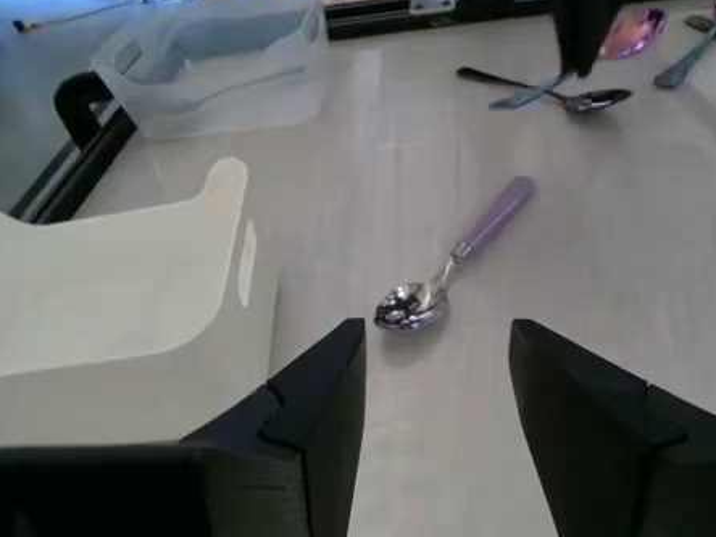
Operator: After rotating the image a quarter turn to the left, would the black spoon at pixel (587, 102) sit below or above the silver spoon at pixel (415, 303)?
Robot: above
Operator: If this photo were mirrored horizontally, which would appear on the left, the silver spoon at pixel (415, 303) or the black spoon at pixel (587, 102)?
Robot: the black spoon
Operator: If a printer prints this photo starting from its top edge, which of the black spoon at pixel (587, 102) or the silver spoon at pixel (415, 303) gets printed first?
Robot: the black spoon
